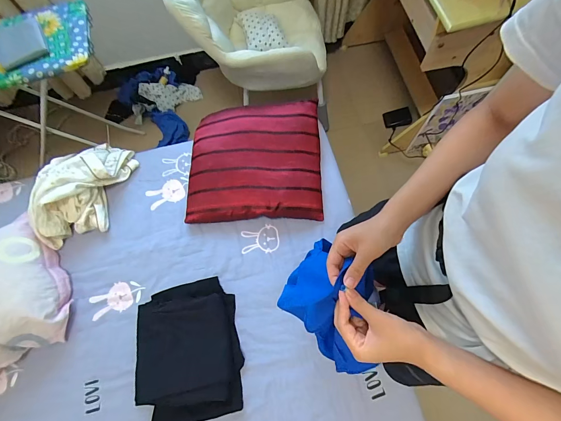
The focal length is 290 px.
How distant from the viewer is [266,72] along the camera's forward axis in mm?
1079

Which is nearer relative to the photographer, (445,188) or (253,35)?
(445,188)

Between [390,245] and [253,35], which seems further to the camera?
[253,35]

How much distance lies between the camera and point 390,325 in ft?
1.131

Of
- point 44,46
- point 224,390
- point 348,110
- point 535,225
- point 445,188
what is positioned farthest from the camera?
point 348,110

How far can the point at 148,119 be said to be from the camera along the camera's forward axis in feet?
5.062

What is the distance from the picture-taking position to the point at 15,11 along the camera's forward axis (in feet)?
3.553

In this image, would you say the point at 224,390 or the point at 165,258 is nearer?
the point at 224,390

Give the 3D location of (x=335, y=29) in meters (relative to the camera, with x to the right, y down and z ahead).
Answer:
(0.294, -0.963, 1.549)

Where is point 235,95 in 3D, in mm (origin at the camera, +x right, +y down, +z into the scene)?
(-263, -670, 1696)

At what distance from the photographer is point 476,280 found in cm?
30.9

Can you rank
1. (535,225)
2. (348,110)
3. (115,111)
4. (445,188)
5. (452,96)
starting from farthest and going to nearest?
(348,110) > (115,111) > (452,96) > (445,188) > (535,225)

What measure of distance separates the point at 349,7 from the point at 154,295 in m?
1.580

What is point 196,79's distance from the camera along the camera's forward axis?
163.8 cm

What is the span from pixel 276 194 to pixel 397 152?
84.0 cm

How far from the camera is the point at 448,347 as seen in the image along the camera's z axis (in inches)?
13.06

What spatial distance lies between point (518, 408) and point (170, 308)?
740mm

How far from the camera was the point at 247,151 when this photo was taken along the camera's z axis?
93.9cm

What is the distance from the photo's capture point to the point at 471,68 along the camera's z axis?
107.1 cm

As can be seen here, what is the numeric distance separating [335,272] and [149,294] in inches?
26.87

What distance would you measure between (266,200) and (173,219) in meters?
0.309

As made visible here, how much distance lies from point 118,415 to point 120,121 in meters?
1.328

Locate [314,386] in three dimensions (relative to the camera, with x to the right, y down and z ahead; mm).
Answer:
(91, 464, 769)
